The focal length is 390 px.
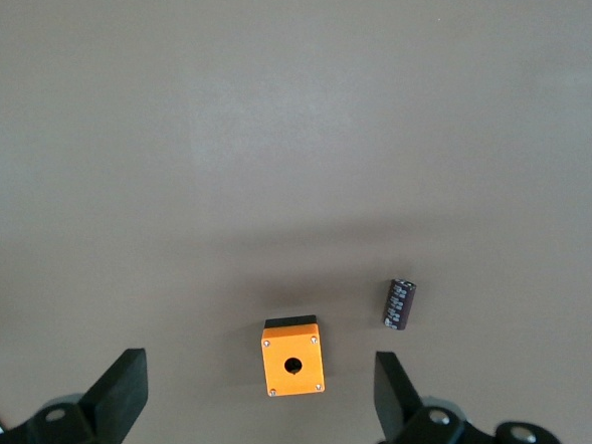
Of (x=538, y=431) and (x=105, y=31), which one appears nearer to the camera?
(x=538, y=431)

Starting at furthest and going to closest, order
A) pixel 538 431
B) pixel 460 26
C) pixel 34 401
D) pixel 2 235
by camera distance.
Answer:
pixel 34 401, pixel 2 235, pixel 460 26, pixel 538 431

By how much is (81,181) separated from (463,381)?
59.8 centimetres

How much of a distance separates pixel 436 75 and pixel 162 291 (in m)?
0.46

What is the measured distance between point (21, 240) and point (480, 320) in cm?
64.4

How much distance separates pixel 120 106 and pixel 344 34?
30.1cm

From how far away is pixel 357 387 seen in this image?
0.56 metres

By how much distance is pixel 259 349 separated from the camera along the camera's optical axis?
54.9 cm

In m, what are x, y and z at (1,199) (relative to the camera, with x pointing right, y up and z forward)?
(-0.399, 0.031, 0.516)

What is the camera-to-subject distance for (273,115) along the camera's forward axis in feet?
1.64

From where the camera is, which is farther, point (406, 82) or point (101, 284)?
point (101, 284)

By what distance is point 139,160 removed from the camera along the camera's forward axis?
0.51 meters

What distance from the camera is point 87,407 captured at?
0.366 ft

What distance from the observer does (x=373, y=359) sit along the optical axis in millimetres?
551

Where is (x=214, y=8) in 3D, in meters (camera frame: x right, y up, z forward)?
(-0.101, 0.266, 0.478)

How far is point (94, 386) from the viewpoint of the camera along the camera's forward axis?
0.12 meters

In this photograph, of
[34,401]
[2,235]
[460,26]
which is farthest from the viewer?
[34,401]

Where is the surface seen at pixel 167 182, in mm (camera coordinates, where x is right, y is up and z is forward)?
(-170, 53, 512)

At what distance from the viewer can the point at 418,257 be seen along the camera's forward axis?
20.77 inches

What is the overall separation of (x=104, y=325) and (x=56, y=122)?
28.5cm

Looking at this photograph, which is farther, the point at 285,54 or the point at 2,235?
the point at 2,235

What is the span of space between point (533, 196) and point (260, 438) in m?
0.51

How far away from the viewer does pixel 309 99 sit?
49.5cm
